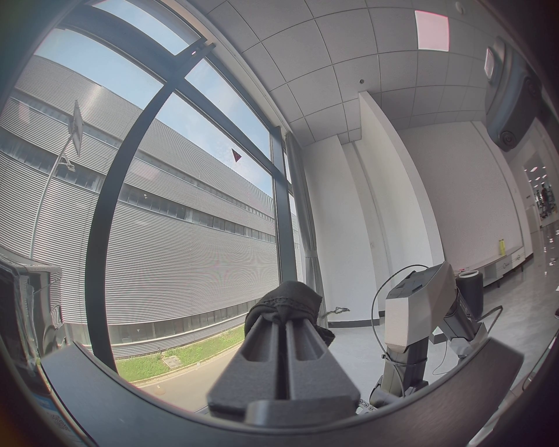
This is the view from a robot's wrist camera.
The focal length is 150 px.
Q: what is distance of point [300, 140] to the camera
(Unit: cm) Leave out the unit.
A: 238.2
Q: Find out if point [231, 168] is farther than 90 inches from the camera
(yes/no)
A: no
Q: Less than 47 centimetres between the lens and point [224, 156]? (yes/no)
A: no
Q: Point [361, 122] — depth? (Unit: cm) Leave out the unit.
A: 198.9
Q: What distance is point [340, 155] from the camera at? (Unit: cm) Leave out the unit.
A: 217.0
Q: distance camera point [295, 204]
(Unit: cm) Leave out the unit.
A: 186.6
